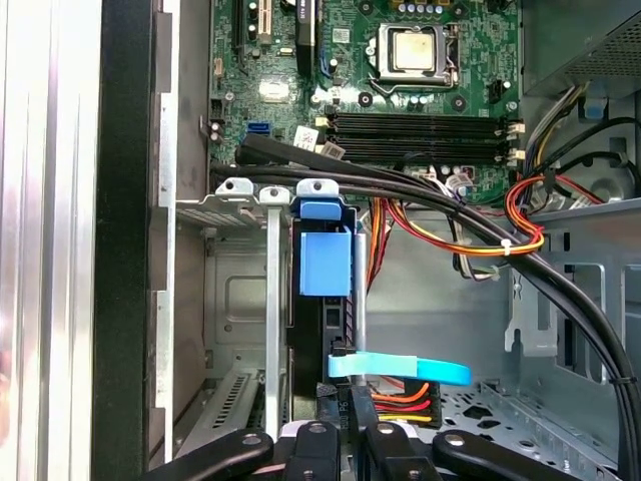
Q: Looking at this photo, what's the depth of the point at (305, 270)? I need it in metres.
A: 0.159 metres from the camera.
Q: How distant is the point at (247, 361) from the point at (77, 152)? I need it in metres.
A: I get 0.214 metres.
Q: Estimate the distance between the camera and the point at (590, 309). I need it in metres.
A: 0.204 metres or so.
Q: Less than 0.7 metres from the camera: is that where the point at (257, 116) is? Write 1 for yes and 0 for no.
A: 1
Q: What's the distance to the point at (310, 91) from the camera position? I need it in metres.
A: About 0.306 metres.
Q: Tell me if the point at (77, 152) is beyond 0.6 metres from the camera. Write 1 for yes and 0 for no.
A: 0
